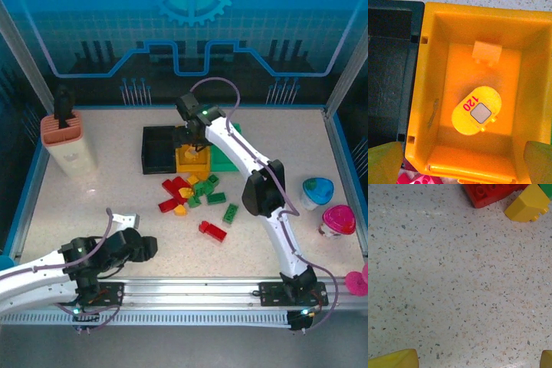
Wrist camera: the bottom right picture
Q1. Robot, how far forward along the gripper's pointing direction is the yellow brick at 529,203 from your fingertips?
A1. The yellow brick at 529,203: 5.5 in.

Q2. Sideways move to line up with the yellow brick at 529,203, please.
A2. About 2.0 in right, I think.

